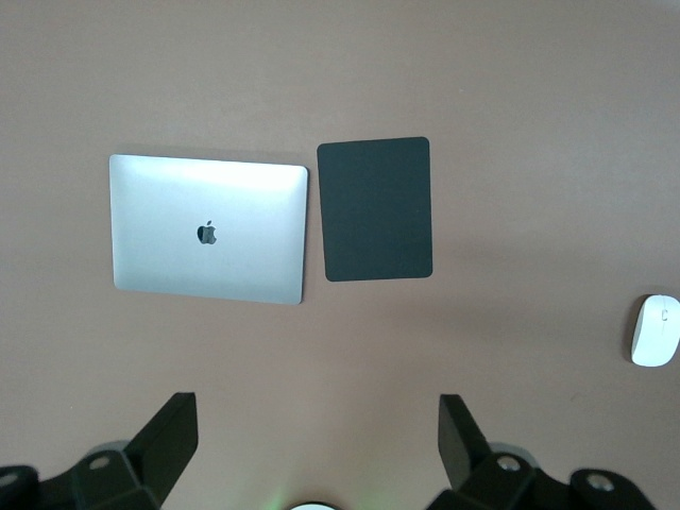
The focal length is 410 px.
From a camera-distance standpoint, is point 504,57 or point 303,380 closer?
point 504,57

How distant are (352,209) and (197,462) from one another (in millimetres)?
511

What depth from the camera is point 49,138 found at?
2.047ft

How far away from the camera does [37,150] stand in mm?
628

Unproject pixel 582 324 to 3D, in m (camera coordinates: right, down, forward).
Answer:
(0.369, 0.100, 0.629)

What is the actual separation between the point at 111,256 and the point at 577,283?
72.5 centimetres

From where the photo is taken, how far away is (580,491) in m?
0.094

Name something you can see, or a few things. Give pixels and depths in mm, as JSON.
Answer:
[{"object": "mouse", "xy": [655, 330], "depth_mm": 601}]

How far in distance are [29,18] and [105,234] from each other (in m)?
0.324

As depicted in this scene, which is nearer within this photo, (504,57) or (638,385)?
(504,57)

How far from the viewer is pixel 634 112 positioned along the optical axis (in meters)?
0.572

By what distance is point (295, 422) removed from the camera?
684mm

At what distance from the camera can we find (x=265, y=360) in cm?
66.7

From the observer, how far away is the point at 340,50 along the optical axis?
0.579m

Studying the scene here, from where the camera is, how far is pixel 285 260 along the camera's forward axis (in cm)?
63.0

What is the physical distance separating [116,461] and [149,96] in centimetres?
62.3

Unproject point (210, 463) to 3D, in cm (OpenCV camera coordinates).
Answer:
(-22.9, 35.3, 70.7)
